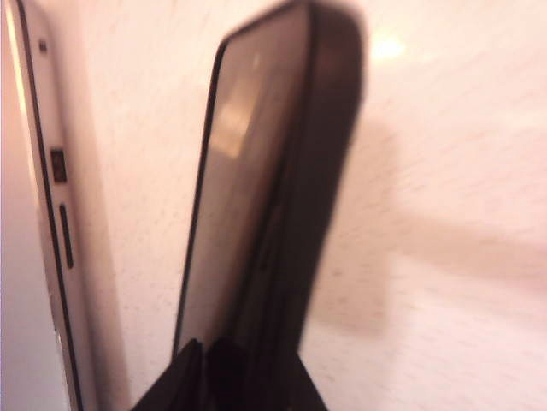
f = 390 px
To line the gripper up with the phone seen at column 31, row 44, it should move 8.4 cm to the left and 5.7 cm up.
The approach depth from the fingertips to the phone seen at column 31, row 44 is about 8.9 cm.
